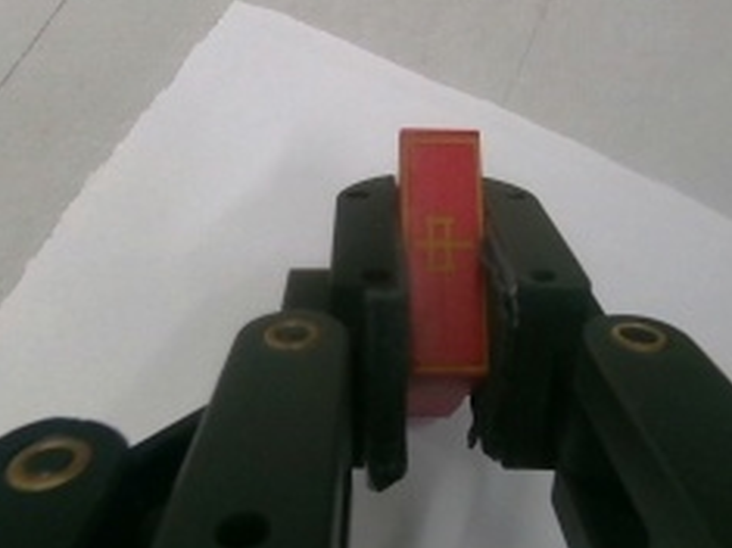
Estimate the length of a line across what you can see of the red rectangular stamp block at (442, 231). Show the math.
Actual size ~ 4.3 cm
Endpoints: (438, 131), (450, 407)
Size in the image = sqrt((450 - 438)**2 + (407 - 131)**2) = 276 px
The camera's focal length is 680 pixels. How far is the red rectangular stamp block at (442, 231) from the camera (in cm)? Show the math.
Depth = focal length * actual size / size in the image = 680 * 4.3 / 276 = 10.6 cm
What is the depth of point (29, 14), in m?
0.137
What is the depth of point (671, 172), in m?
0.140
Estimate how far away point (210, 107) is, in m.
0.134
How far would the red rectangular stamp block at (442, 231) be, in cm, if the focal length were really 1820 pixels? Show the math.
Depth = focal length * actual size / size in the image = 1820 * 4.3 / 276 = 28.4 cm
